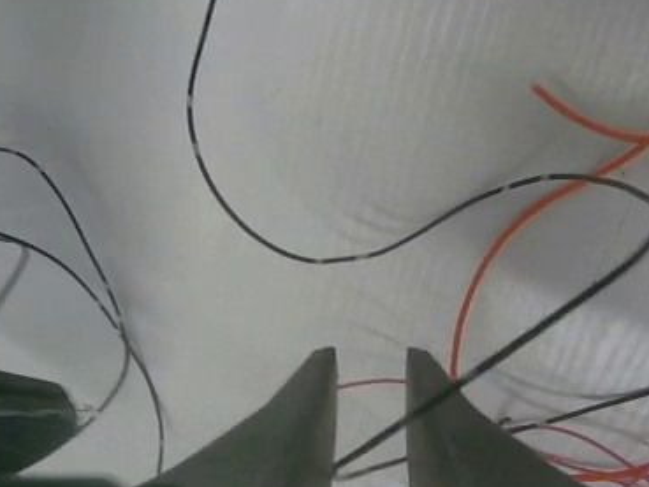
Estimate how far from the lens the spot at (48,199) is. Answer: It's roughly 266 mm from the lens.
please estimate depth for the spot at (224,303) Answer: 240 mm, roughly.
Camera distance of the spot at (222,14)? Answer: Somewhere near 214 mm.
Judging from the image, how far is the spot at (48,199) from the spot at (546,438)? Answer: They're about 199 mm apart.
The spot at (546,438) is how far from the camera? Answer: That's 197 mm.
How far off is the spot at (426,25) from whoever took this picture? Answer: I'd estimate 186 mm.
